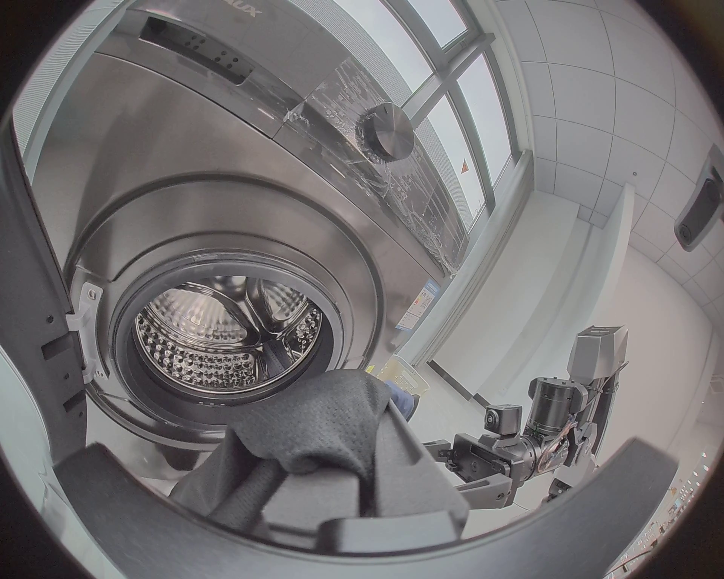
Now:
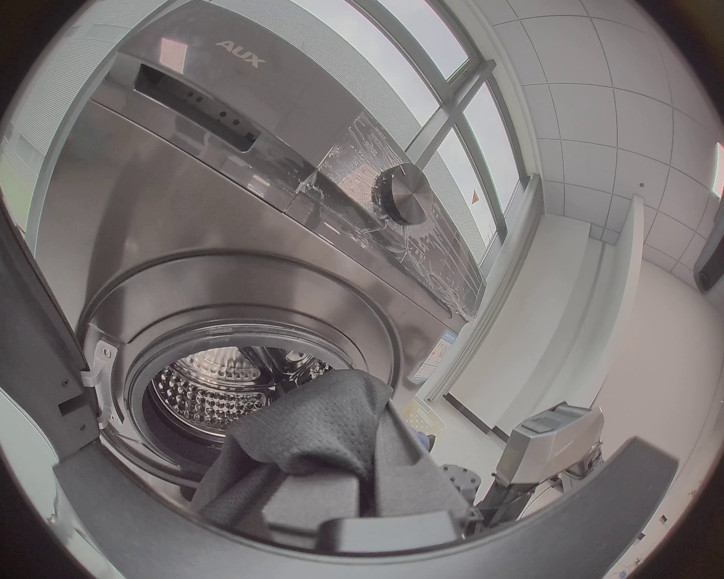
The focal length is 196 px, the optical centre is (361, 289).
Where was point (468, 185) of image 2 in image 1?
[458, 154]
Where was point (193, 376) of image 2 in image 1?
[179, 338]
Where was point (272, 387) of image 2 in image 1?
[259, 347]
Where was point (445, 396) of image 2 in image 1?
[429, 363]
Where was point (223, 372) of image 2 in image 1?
[210, 335]
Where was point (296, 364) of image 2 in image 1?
[283, 324]
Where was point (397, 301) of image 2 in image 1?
[380, 239]
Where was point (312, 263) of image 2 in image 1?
[297, 190]
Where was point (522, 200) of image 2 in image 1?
[512, 174]
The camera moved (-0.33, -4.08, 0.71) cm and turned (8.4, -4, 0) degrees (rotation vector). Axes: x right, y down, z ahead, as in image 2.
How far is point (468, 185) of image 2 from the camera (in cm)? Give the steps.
Same point in image 1: (458, 154)
Lens distortion: too large to triangulate
Depth ≈ 136.5 cm
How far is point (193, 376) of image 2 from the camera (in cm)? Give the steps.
Same point in image 1: (179, 338)
Lens distortion: too large to triangulate
Depth ≈ 35.4 cm
